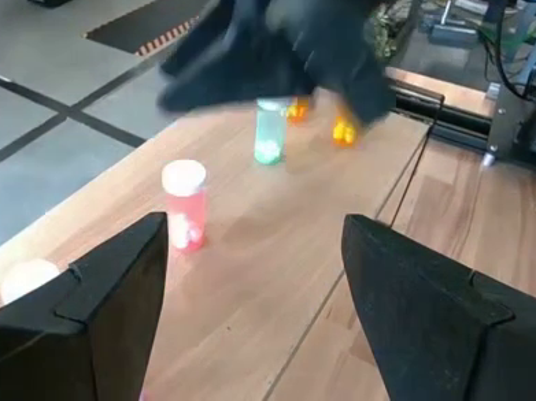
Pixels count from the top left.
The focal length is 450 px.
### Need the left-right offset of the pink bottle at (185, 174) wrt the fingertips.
Left: 3.3cm

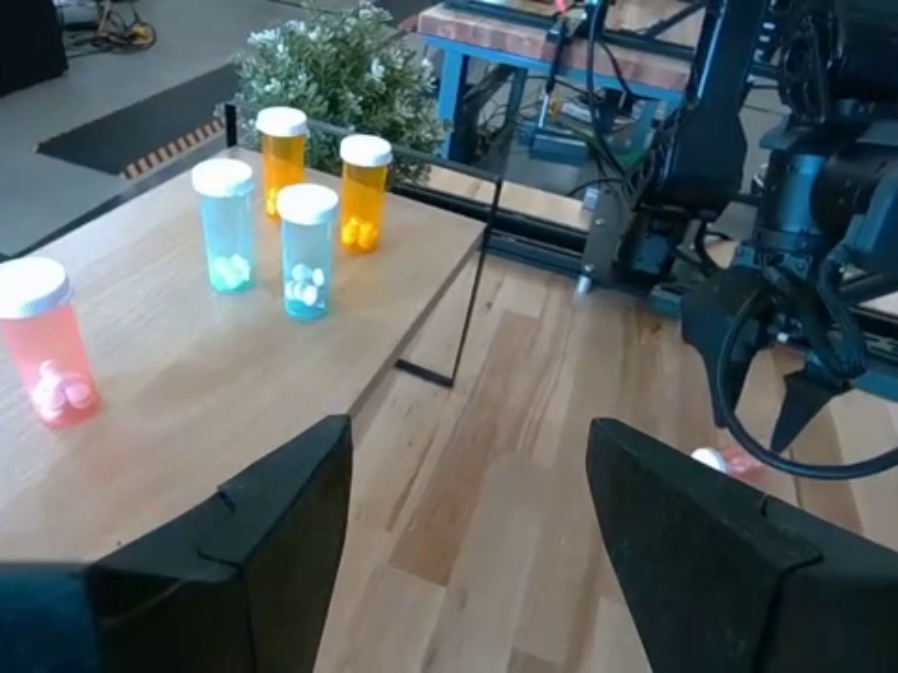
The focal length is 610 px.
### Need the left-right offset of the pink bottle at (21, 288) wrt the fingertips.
Left: 14.5cm

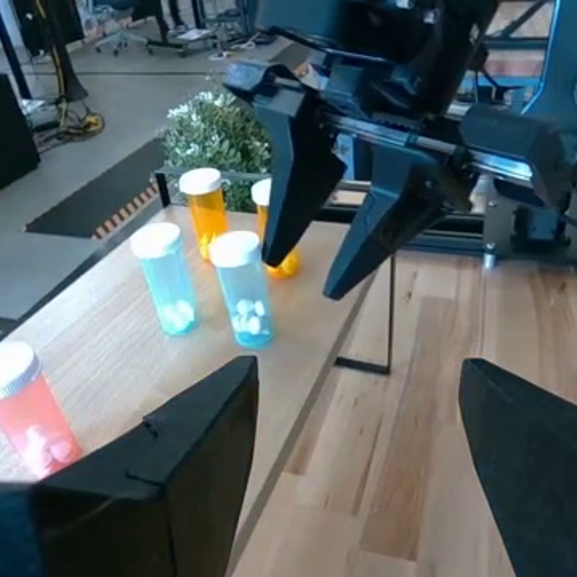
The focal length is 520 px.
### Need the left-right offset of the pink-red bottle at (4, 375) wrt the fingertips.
Left: 13.2cm

